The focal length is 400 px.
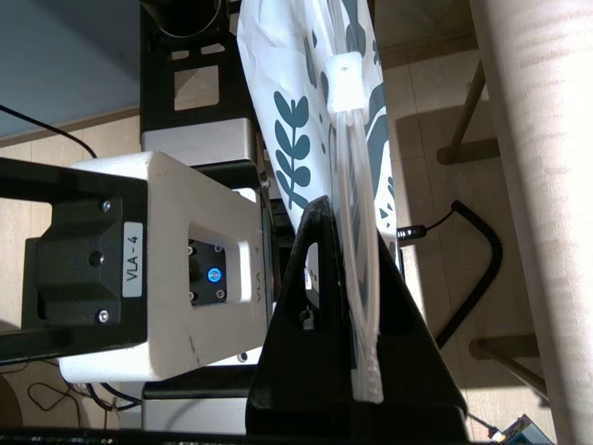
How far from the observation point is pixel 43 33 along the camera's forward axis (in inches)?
35.79

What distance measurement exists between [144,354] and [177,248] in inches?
2.77

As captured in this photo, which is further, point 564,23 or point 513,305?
point 513,305

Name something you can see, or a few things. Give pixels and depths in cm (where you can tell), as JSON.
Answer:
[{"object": "white slider", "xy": [348, 81], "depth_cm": 9.4}, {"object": "zip strip", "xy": [361, 296]}]

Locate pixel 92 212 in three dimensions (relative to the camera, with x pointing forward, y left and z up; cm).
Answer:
(21.9, 11.2, 0.6)

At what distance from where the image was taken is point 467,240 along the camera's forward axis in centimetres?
95.1

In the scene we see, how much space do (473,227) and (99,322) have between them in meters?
0.92

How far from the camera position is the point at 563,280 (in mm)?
228

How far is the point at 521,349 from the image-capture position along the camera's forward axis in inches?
34.34

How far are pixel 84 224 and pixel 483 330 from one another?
0.91m

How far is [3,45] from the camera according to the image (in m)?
0.93

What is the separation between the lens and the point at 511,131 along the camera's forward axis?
0.26m

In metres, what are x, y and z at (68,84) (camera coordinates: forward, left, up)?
(1.117, 0.642, 0.390)

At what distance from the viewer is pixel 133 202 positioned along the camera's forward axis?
0.733 ft

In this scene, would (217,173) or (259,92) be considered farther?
(217,173)

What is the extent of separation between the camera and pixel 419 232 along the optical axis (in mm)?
809

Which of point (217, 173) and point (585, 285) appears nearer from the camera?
point (585, 285)

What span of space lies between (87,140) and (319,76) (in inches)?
56.30
